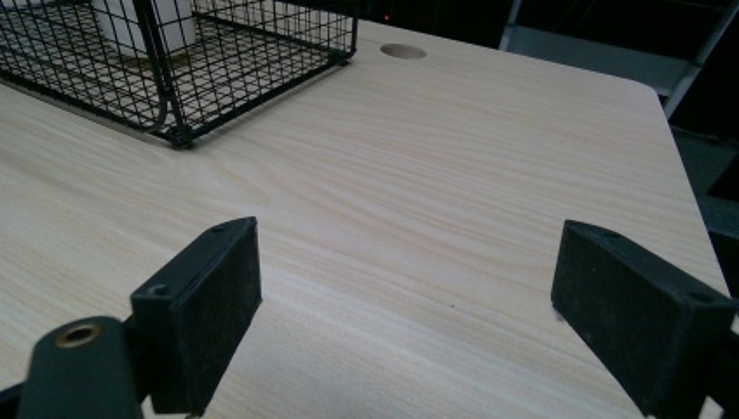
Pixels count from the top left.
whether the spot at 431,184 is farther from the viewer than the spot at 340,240 yes
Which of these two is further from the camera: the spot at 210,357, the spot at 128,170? It would be the spot at 128,170.
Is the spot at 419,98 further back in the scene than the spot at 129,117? yes
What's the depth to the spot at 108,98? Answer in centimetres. Maybe 26.6 centimetres.
